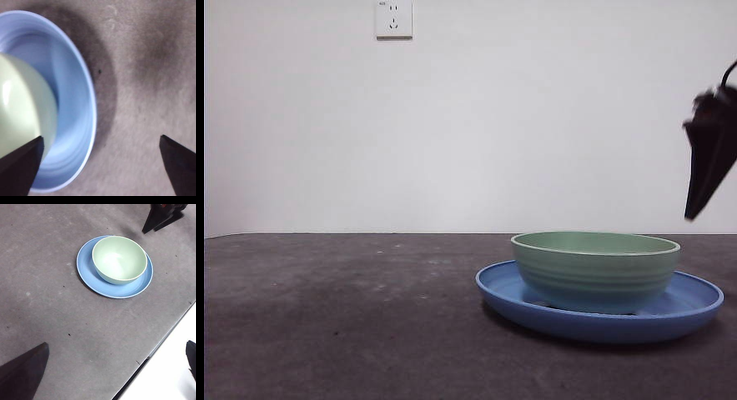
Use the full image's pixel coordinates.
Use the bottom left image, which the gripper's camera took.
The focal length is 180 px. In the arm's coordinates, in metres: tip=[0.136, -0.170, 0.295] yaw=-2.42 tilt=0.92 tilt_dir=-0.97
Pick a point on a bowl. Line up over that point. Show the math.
Bowl: at (119, 259)
Where the gripper would land: (97, 392)
Error right in the image ≈ 0.040 m
Error up in the image ≈ 0.321 m
Image right, in the arm's axes = (cos(yaw), sin(yaw)) = (cos(-2.42), sin(-2.42)) = (-0.751, -0.661)
Image up, in the arm's axes = (-sin(yaw), cos(yaw)) = (0.661, -0.751)
Move = error right * image right + error up * image up = 0.040 * (-0.751, -0.661) + 0.321 * (0.661, -0.751) = (0.182, -0.268) m
New position = tip + move = (0.136, -0.170) + (0.182, -0.268) = (0.318, -0.438) m
Distance to move = sqrt(0.182^2 + (-0.268)^2) = 0.324 m
Lined up before the move (within 0.02 m)? 0.324 >= 0.02, so no
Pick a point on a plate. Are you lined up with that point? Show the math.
Plate: at (86, 265)
Where the gripper would land: (97, 392)
Error right in the image ≈ -0.044 m
Error up in the image ≈ 0.289 m
Image right, in the arm's axes = (cos(yaw), sin(yaw)) = (cos(-2.42), sin(-2.42)) = (-0.751, -0.661)
Image up, in the arm's axes = (-sin(yaw), cos(yaw)) = (0.661, -0.751)
Move = error right * image right + error up * image up = -0.044 * (-0.751, -0.661) + 0.289 * (0.661, -0.751) = (0.224, -0.188) m
New position = tip + move = (0.136, -0.170) + (0.224, -0.188) = (0.360, -0.358) m
Distance to move = sqrt(0.224^2 + (-0.188)^2) = 0.292 m
Lined up (within 0.02 m)? 0.292 >= 0.02, so no
